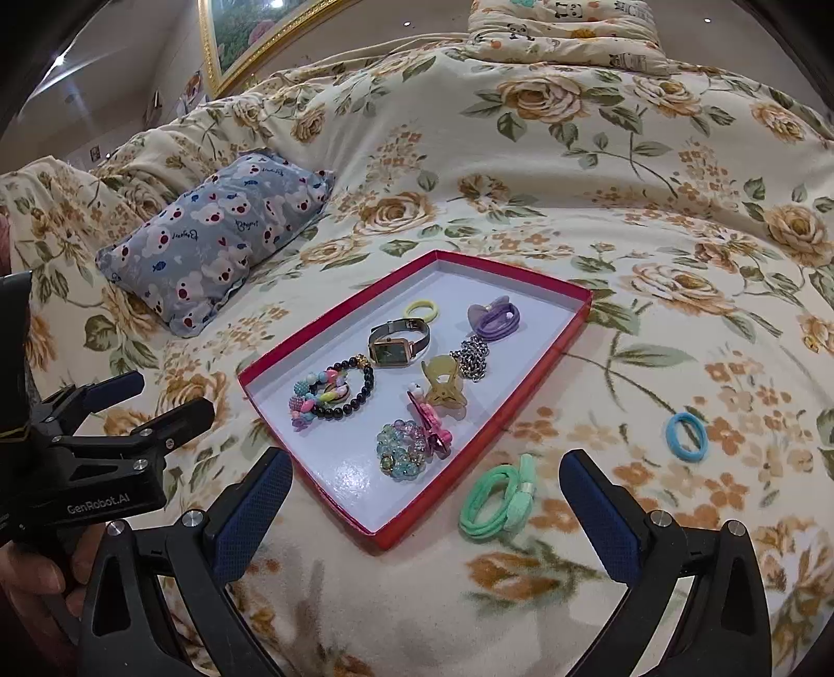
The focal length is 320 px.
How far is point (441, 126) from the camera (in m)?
0.533
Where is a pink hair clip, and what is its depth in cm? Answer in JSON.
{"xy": [438, 438], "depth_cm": 20.0}
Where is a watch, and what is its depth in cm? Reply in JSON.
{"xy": [386, 351], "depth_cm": 28.1}
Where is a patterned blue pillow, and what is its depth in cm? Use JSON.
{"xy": [195, 252], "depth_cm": 49.4}
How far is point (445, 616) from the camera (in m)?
0.114
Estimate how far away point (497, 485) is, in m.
0.172
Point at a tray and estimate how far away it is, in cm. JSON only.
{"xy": [334, 452], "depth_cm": 22.2}
